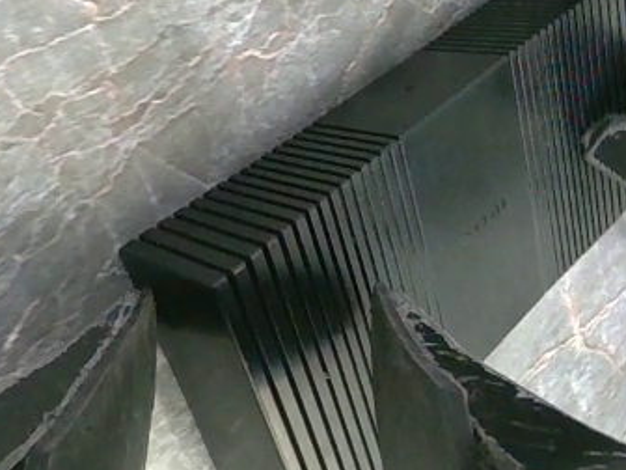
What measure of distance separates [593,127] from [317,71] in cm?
7.6

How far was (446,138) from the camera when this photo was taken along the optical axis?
0.543ft

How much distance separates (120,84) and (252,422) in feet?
0.211

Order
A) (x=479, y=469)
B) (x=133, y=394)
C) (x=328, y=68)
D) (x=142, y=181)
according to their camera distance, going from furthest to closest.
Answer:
(x=328, y=68), (x=142, y=181), (x=133, y=394), (x=479, y=469)

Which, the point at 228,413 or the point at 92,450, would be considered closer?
the point at 92,450

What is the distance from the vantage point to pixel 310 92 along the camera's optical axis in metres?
0.172

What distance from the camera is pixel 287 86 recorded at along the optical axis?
0.548 ft

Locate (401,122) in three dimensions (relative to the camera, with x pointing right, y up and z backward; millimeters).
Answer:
(17, 22, -161)

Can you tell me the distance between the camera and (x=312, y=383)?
0.149 metres

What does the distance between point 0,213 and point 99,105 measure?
0.082 ft

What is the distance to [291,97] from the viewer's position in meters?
0.168

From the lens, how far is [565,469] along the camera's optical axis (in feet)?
0.241

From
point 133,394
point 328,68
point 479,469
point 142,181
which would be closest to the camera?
point 479,469

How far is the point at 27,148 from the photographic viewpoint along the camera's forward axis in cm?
13.0

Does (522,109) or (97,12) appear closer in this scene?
(97,12)

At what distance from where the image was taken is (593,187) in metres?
0.215

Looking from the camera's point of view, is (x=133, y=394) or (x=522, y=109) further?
(x=522, y=109)

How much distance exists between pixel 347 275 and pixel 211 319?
0.095ft

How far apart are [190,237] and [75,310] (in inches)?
0.95

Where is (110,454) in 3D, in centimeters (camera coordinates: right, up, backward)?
(-2.6, -2.8, -10.4)

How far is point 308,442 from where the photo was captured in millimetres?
150

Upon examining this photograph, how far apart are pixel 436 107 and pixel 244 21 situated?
0.042 meters

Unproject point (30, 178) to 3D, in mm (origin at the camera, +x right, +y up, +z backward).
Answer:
(-47, 9, -131)
